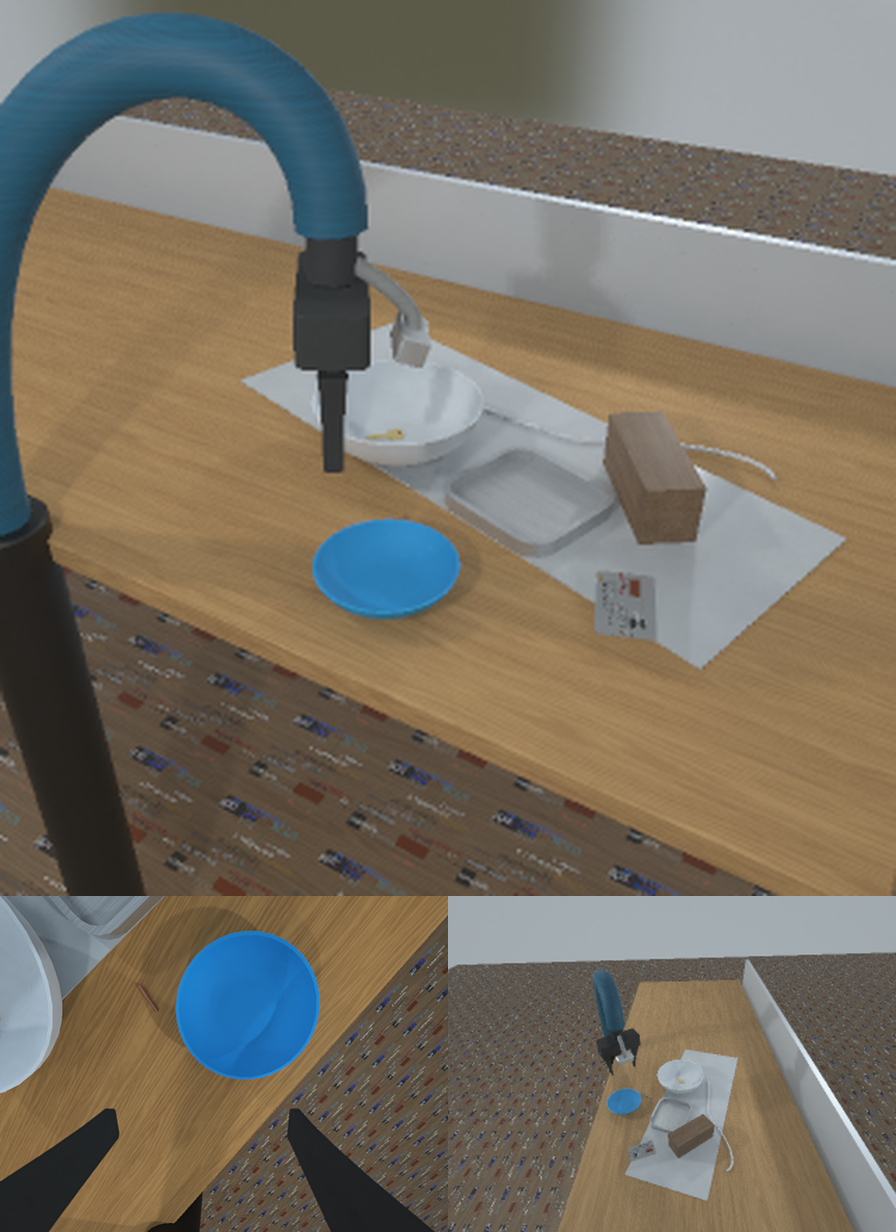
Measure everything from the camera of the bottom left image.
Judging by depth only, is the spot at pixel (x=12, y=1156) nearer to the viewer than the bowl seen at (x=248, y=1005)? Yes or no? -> no
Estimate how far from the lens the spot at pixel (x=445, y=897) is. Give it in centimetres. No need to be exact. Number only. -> 19
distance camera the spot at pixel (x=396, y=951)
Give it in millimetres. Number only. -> 207
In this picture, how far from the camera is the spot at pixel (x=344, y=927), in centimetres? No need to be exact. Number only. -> 20
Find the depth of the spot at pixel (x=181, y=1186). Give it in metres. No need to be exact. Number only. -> 0.30
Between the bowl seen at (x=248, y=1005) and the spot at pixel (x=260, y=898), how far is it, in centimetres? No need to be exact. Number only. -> 9
